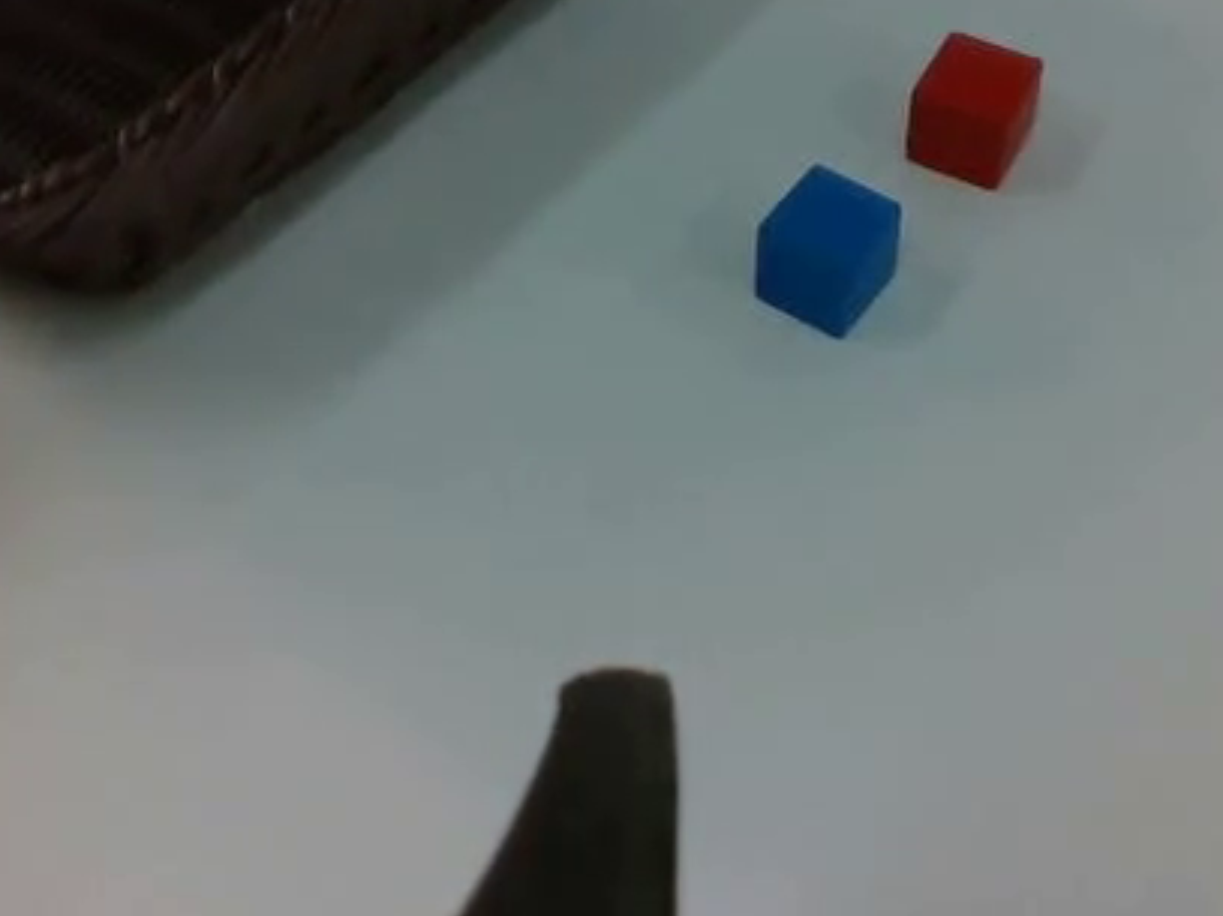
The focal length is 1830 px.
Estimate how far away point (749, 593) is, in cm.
44.6
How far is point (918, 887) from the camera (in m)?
0.397
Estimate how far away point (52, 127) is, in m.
0.547
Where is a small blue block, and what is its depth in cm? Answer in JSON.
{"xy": [827, 253], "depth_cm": 48.2}
